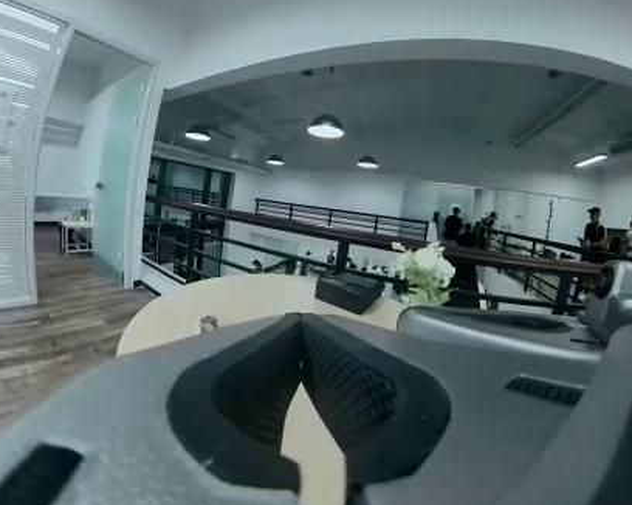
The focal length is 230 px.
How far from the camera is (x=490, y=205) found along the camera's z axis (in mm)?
5995

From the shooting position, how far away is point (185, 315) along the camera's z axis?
65.4 centimetres

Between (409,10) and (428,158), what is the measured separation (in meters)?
5.38

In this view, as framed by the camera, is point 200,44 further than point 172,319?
Yes

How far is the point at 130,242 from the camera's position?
6.450ft

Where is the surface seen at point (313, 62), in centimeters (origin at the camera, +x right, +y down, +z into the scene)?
(0.5, -130.0, 128.1)

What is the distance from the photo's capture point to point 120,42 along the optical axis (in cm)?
111.0

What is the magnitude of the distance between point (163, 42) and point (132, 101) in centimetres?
70.9

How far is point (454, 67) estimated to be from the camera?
8.261 feet

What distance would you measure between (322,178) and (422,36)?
6.29m

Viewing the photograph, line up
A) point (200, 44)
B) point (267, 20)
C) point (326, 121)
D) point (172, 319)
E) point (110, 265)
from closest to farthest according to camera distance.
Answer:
point (172, 319) → point (267, 20) → point (200, 44) → point (110, 265) → point (326, 121)

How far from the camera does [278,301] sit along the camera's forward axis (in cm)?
87.4

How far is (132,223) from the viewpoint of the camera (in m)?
1.92

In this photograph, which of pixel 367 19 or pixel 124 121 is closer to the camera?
pixel 367 19

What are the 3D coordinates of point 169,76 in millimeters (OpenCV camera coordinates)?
(-1516, -1752, 1693)

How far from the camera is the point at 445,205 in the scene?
648.0 cm

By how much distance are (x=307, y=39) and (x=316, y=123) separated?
168.7 centimetres

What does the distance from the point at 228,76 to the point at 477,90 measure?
4.04 meters

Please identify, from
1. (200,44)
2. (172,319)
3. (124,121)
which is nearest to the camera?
(172,319)

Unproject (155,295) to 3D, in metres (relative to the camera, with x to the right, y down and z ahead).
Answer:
(-1.575, 0.489, 2.078)

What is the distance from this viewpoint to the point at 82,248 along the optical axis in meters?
2.51

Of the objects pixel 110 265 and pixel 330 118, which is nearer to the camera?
pixel 110 265

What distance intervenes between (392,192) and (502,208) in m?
3.34
